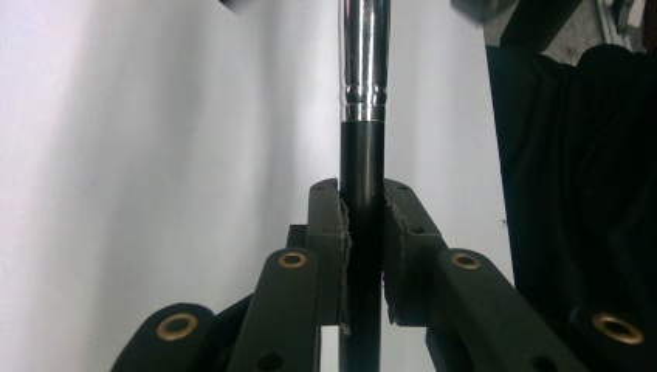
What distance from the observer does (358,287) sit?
93mm

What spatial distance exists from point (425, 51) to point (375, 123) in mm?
119

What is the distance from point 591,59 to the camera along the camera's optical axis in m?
0.278

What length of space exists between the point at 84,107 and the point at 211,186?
0.239 ft

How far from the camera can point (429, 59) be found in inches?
7.29

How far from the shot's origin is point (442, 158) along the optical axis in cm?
17.0

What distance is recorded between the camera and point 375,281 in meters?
0.093

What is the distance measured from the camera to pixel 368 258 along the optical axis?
0.093 meters

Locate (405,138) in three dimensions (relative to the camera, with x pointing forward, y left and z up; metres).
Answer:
(0.171, -0.039, 0.024)

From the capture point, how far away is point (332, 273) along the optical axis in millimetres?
78

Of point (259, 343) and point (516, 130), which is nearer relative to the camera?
point (259, 343)

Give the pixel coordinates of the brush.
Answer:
(364, 117)

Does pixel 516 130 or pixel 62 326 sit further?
pixel 516 130

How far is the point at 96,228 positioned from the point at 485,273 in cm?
15.4

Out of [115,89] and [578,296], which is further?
[578,296]

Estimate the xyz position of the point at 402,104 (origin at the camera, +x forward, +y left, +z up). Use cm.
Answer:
(17.6, -3.8, 4.3)

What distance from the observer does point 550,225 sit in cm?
23.5
